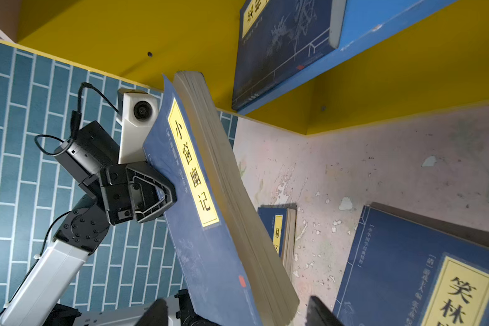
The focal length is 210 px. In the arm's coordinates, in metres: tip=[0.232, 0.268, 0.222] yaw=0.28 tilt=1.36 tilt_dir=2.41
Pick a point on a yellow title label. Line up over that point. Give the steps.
Yellow title label: pixel (199, 191)
Going straight down, the gripper lands at: (468, 308)
Gap right in the image ≈ -0.040 m
Gap up in the image ≈ 0.074 m
Image right, in the arm's axes = (cos(yaw), sin(yaw)) = (cos(0.28), sin(0.28)) = (0.961, 0.276)
Image up, in the arm's axes = (-sin(yaw), cos(yaw)) = (-0.276, 0.961)
Move = gap right × image right + gap up × image up = -0.040 × (0.961, 0.276) + 0.074 × (-0.276, 0.961) = (-0.059, 0.060) m
Goal = tip + move = (0.232, 0.268) + (-0.059, 0.060) = (0.173, 0.328) m
Length of the move = √((-0.059)² + 0.060²) = 0.084 m
Lined up to begin with (within 0.02 m)? 0.084 ≥ 0.02, so no
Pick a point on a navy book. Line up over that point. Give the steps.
Navy book: pixel (218, 284)
Going straight down, the gripper lands at: (468, 308)
Gap right in the image ≈ -0.073 m
Gap up in the image ≈ 0.017 m
Image right, in the arm's axes = (cos(yaw), sin(yaw)) = (cos(0.28), sin(0.28)) = (0.961, 0.276)
Image up, in the arm's axes = (-sin(yaw), cos(yaw)) = (-0.276, 0.961)
Move = gap right × image right + gap up × image up = -0.073 × (0.961, 0.276) + 0.017 × (-0.276, 0.961) = (-0.075, -0.004) m
Goal = tip + move = (0.232, 0.268) + (-0.075, -0.004) = (0.157, 0.264) m
Length of the move = √((-0.075)² + (-0.004)²) = 0.075 m
Lined up to begin with (within 0.02 m)? 0.075 ≥ 0.02, so no
